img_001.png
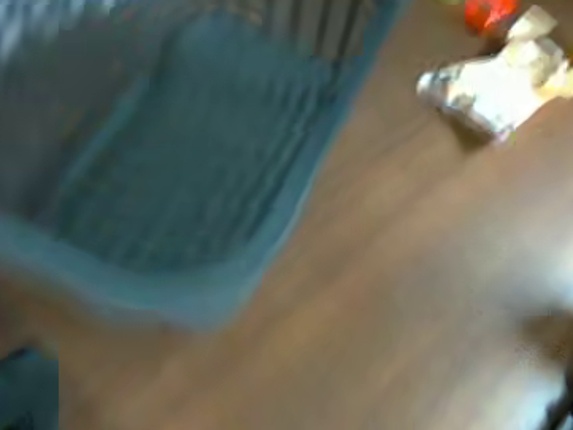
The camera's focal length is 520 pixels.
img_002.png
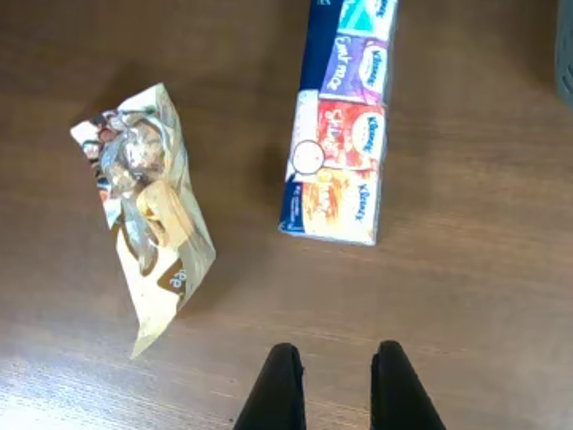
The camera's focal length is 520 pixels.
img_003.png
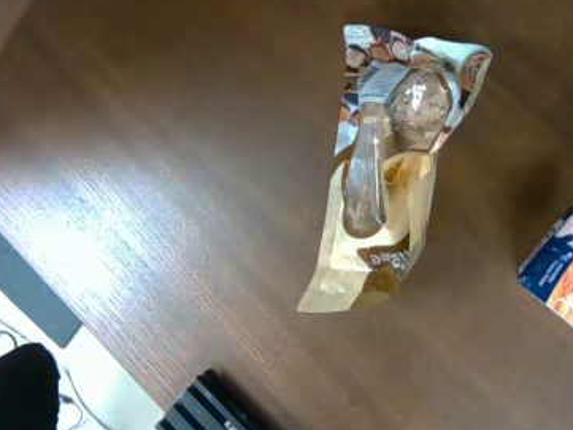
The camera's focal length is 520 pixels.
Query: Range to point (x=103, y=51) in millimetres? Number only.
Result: 483
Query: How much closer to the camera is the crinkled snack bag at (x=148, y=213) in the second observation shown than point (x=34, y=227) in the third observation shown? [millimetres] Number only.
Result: 95
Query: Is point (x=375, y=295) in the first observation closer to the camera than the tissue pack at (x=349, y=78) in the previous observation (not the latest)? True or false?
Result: false
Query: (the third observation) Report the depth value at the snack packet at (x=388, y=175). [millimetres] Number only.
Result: 342
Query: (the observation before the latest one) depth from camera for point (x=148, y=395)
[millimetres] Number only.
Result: 470
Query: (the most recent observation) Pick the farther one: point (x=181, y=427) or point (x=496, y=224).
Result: point (x=181, y=427)
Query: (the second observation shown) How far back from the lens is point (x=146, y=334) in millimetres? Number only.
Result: 441
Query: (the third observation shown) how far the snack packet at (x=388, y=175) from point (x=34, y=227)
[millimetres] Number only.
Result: 352
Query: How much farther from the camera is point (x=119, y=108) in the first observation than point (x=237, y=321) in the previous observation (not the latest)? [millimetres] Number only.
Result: 139
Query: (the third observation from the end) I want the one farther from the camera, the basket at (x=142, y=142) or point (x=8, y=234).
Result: basket at (x=142, y=142)
